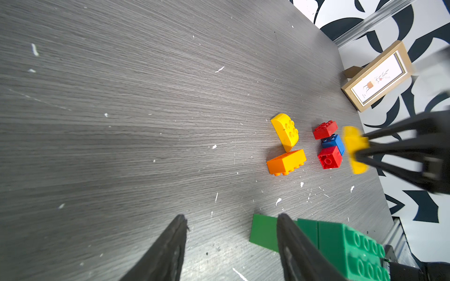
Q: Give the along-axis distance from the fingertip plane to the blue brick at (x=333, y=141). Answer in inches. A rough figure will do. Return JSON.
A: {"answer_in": 10}
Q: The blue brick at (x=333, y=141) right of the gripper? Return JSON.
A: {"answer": true}
